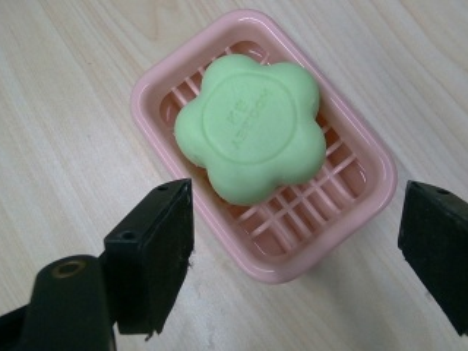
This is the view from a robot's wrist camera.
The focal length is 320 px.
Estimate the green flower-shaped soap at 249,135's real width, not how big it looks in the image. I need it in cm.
Around 5.9 centimeters.
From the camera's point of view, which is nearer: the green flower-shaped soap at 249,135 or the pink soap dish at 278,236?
The green flower-shaped soap.
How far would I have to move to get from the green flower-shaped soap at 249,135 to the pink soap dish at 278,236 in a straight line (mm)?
Around 56 millimeters.
